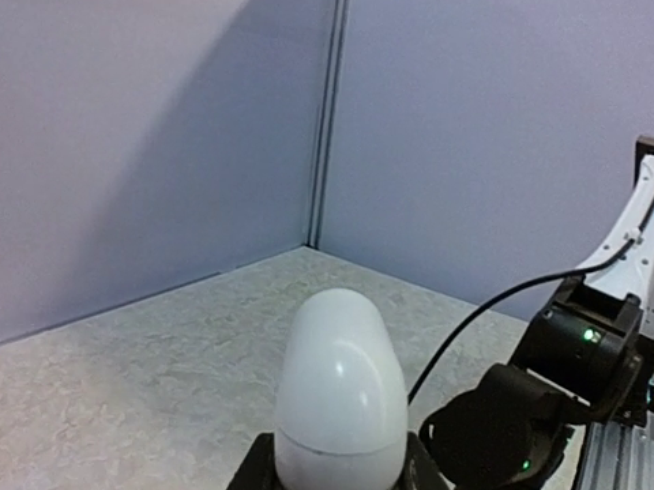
(1) Could you estimate how far the surface at x=433, y=31 is from the camera? Answer in cm.
Solution: 88.8
(2) dist the surface at x=353, y=14 to the surface at x=299, y=234? Answer in cm.
Solution: 54.8
(3) So how far away from us is the surface at x=299, y=234 in this picture? Answer in cm.
Solution: 113.2
(4) Need depth of the surface at x=353, y=14 from the camera. Answer in cm.
Solution: 99.0
(5) Guess how far the surface at x=278, y=2 is from the lens. Answer in cm.
Solution: 84.3
(6) How far away from the viewer does the surface at x=382, y=144 sit? Answer in cm.
Solution: 102.1
(7) what depth is the surface at x=7, y=18 at
Answer in cm.
Solution: 45.2
(8) What's the depth to the surface at x=465, y=312? Answer in cm.
Solution: 86.6
